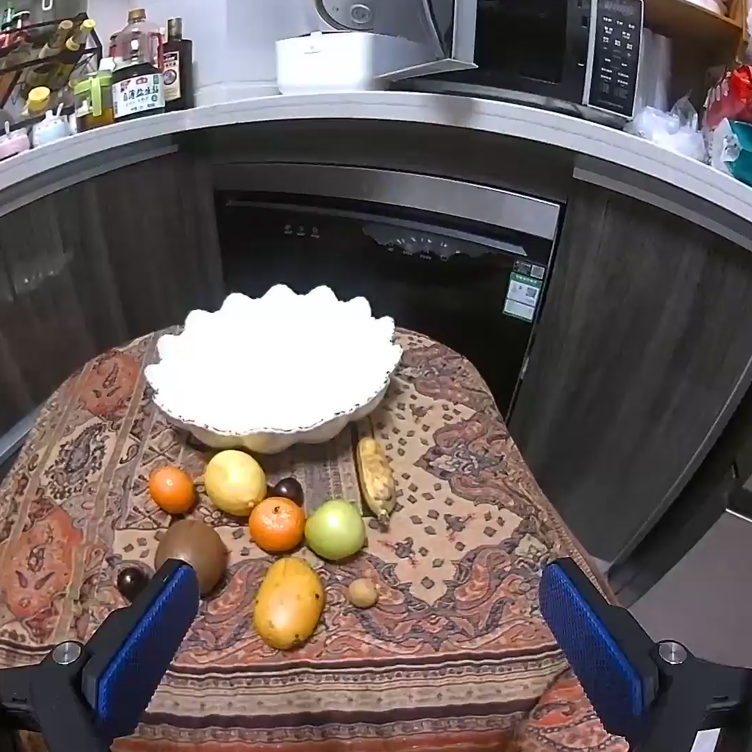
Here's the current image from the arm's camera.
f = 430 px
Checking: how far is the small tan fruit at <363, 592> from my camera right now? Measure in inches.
Approx. 12.2 in.
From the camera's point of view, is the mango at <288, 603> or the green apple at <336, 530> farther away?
The green apple.
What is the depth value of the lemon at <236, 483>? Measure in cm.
Approx. 34.9 cm.
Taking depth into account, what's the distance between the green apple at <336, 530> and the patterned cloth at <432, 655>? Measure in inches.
Approx. 4.8 in.
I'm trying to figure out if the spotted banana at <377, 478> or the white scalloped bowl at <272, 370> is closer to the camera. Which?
The spotted banana.
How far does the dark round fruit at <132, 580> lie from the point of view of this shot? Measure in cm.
Approx. 30.0 cm.
